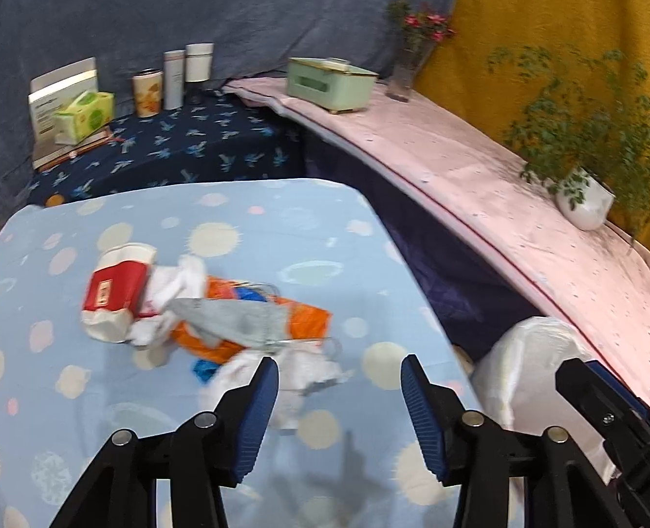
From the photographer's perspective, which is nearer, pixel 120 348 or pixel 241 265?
pixel 120 348

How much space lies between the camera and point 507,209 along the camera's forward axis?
1.613ft

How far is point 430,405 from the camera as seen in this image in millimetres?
81

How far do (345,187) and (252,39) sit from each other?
0.706 metres

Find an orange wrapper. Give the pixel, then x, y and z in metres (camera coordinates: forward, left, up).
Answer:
(308, 320), at (0.264, 0.015, -0.051)

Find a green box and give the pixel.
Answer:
(332, 84)

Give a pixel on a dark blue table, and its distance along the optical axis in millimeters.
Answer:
(167, 148), 556 millimeters

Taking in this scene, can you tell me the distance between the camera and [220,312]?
20.1 centimetres

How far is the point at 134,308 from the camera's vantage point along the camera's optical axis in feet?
0.723

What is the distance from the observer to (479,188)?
0.522 metres

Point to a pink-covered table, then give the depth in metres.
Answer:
(508, 201), 0.521 metres

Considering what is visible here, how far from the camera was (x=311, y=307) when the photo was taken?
10.79 inches

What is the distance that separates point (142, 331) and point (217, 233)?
0.177 metres

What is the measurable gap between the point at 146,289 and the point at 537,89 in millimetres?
1110

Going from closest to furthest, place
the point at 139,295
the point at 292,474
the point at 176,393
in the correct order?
the point at 292,474
the point at 176,393
the point at 139,295

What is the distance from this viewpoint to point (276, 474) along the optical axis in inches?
7.09

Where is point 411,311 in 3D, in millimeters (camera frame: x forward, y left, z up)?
(316, -95, -51)

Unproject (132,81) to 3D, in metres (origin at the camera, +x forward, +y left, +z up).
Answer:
(0.616, 0.562, 0.538)

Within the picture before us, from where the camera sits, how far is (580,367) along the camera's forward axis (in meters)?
0.092

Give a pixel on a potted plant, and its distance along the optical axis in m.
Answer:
(585, 201), 0.503 m

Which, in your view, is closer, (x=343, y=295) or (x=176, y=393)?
(x=176, y=393)

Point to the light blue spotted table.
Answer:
[94, 454]

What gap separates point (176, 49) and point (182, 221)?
70.0cm
